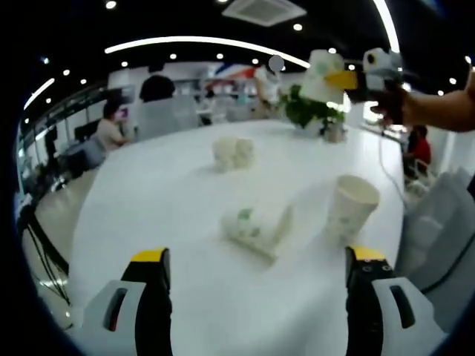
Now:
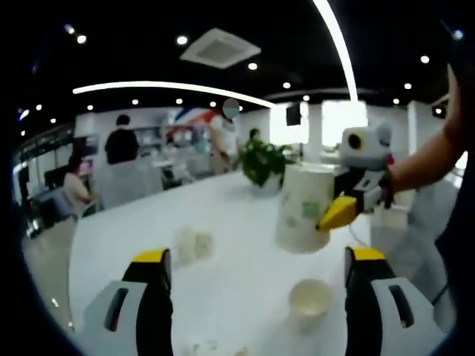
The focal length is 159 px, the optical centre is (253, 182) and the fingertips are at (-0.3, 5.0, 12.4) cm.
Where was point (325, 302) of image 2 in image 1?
[372, 196]
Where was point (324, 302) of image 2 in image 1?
[371, 195]
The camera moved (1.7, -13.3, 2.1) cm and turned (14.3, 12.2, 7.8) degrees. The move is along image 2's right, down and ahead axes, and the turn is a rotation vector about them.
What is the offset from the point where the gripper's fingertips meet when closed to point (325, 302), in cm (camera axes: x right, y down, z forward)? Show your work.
Match in image 1: (372, 196)
Lens distortion: too large to triangulate
Depth by eye ≈ 16.5 cm
Right of the camera ≈ 10.6 cm
Down from the camera ≈ 17.7 cm
From the fingertips = (right, down, depth) − fingertips = (10.6, 17.7, 16.5) − (-0.3, 5.0, 12.4) = (10.9, 12.7, 4.1) cm
Is that point where the fingertips would close? no
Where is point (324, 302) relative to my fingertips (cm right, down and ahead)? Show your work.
Match in image 1: (371, 195)
Lens distortion: too large to triangulate
Depth by eye ≈ 16.7 cm
Right of the camera ≈ 10.5 cm
Down from the camera ≈ 17.7 cm
From the fingertips = (right, down, depth) − fingertips = (10.5, 17.7, 16.7) − (-0.3, 5.0, 12.4) = (10.8, 12.7, 4.3) cm
Is that point where the fingertips would close? no
